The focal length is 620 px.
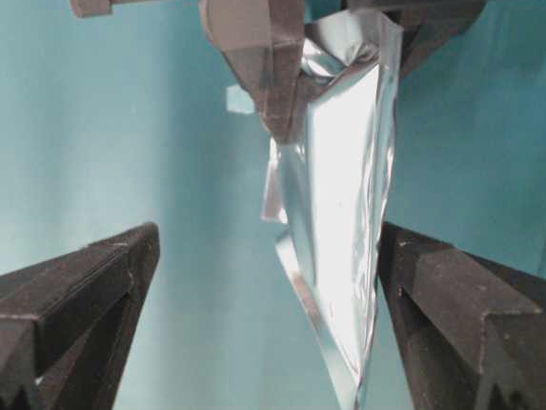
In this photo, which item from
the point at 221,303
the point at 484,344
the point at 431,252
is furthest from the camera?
the point at 221,303

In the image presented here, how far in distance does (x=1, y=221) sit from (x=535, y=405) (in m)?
0.267

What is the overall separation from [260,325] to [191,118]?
11.3 centimetres

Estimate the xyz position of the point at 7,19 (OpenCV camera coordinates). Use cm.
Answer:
(-11.0, -7.6, 25.6)

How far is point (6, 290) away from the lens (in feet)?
0.343

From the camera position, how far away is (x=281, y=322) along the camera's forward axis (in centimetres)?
31.7

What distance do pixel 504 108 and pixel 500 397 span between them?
210 mm

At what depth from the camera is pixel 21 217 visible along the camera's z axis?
0.290m

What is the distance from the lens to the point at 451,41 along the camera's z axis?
0.868 feet

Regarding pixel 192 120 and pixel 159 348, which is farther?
pixel 159 348

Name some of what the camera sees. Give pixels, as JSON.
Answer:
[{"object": "bag", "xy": [341, 198]}]

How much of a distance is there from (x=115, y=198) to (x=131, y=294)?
151 millimetres

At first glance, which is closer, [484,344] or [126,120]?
[484,344]

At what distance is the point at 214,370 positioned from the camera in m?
0.328

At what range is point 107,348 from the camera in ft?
0.425

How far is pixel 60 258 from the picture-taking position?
12.3 centimetres

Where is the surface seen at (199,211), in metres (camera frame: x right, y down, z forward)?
(-0.035, 0.003, 0.292)

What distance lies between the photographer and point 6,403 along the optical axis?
8.7cm
